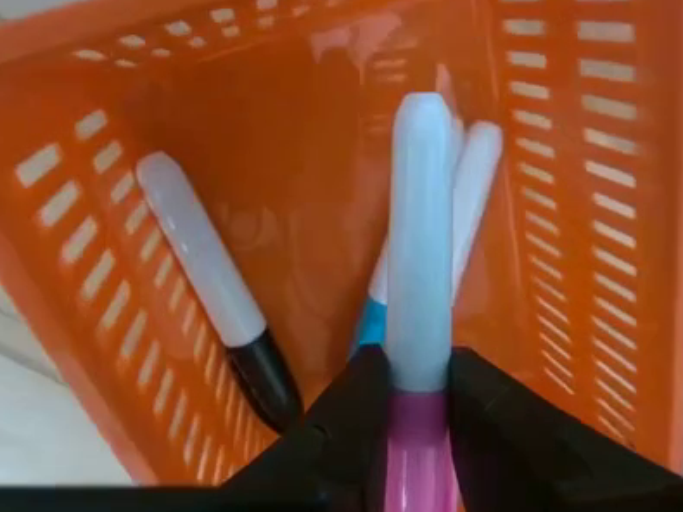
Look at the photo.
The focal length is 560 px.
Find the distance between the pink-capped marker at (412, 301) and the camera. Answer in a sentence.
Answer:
It's 95 millimetres away.
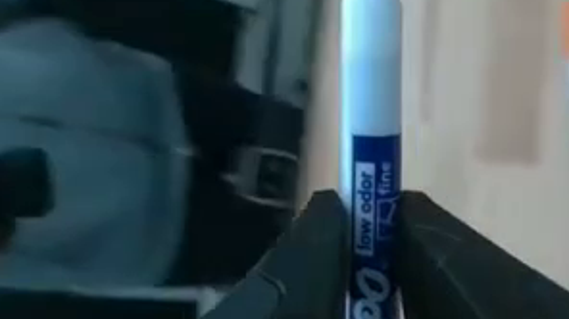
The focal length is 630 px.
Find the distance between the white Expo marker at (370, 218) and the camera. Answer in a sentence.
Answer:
It's 97 millimetres away.
